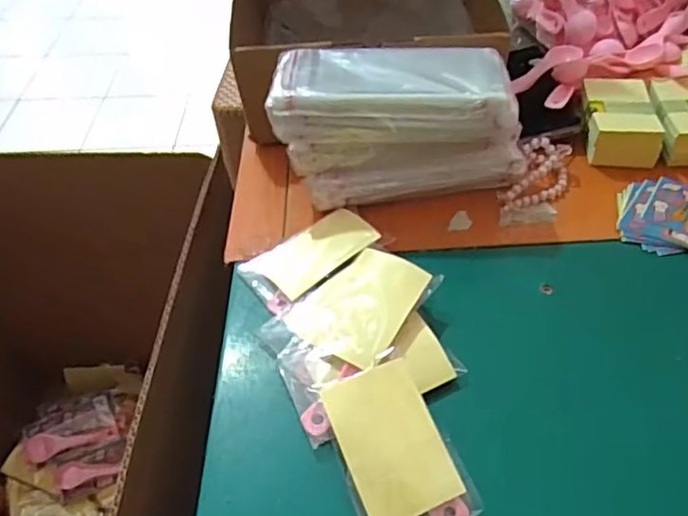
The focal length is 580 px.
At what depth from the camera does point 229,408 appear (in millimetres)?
408

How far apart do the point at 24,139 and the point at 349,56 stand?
187.2 cm

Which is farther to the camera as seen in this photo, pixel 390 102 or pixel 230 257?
pixel 230 257

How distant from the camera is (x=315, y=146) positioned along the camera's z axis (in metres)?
0.481

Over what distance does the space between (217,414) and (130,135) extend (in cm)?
174.2

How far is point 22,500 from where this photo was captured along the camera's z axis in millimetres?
797

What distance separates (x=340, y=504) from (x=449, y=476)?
0.226 ft

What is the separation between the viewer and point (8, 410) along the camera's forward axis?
84.4 centimetres

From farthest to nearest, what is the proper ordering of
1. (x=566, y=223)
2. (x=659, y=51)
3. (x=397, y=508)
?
(x=659, y=51), (x=566, y=223), (x=397, y=508)

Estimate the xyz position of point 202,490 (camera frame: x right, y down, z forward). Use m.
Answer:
(-0.088, 0.146, 0.373)

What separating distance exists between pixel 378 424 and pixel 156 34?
2209mm

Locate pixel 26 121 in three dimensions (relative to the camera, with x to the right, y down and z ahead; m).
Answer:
(-1.073, -0.464, 2.059)

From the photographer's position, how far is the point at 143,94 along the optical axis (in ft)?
6.725

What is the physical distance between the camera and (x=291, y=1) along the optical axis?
72.5cm

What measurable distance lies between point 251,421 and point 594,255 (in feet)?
1.016

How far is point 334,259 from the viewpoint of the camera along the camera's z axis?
0.472m

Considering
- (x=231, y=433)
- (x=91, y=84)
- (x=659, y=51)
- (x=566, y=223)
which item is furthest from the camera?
(x=91, y=84)

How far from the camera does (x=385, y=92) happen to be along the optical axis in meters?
0.462

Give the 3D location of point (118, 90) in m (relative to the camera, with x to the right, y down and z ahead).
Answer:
(-0.775, -0.579, 2.072)

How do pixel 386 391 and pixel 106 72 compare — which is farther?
pixel 106 72

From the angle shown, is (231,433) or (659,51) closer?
(231,433)

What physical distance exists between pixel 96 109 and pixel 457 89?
1863mm

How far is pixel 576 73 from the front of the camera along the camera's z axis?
22.63 inches
